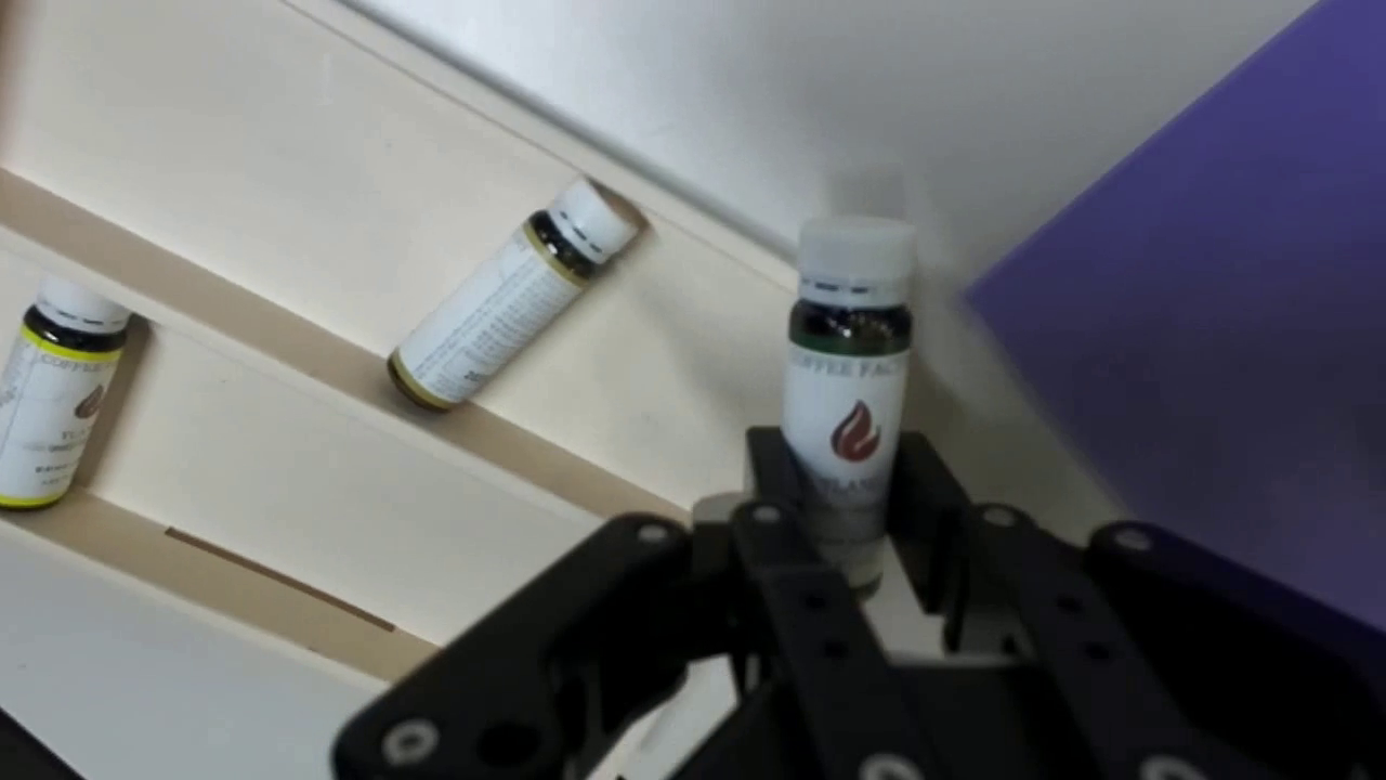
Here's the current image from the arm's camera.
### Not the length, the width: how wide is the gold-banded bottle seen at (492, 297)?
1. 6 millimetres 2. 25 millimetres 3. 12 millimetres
2

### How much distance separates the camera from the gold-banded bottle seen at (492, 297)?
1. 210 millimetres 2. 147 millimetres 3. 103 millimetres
1

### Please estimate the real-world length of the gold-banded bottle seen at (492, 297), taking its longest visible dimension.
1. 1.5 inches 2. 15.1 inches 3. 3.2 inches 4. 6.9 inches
3

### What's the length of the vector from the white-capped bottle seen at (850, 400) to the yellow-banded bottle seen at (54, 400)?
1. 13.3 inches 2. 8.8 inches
2

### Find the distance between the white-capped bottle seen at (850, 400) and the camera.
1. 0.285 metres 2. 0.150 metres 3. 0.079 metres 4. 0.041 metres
2

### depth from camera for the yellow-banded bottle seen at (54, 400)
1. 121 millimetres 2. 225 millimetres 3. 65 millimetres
2

